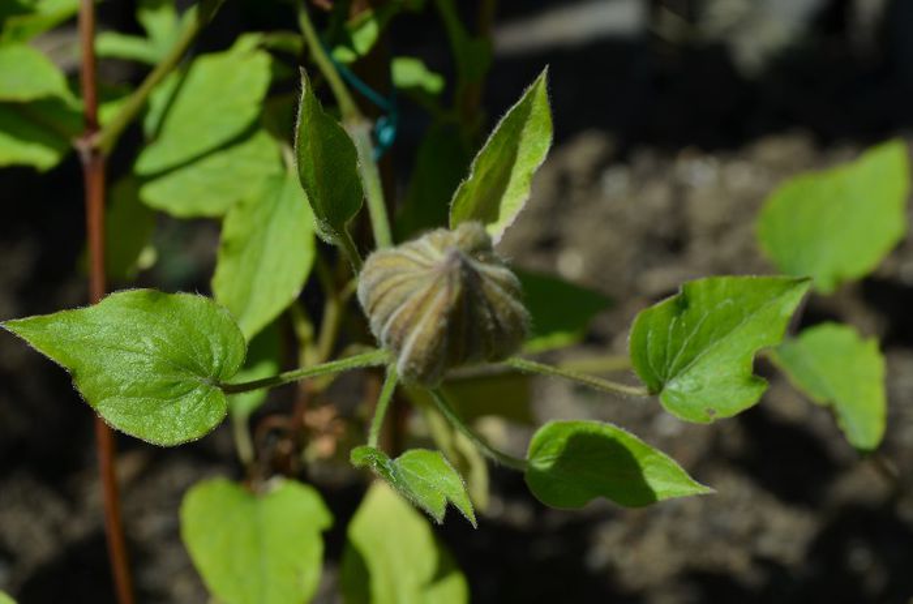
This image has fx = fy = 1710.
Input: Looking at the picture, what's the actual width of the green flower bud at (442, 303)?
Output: It's about 2.2 centimeters across.
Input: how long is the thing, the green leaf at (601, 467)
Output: close to 2.6 centimeters
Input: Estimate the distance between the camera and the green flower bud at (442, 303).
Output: It's roughly 21.5 centimeters from the lens.
